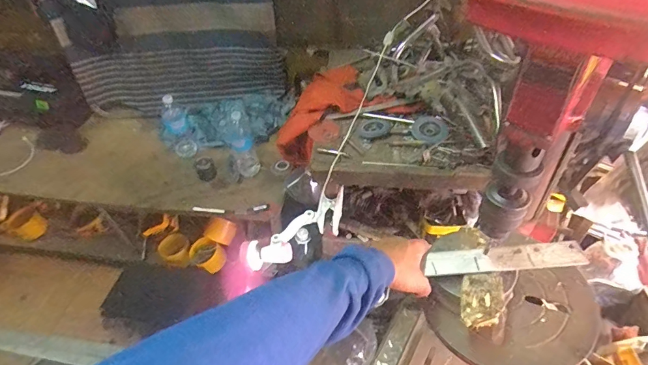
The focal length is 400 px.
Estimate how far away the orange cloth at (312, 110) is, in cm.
116.4
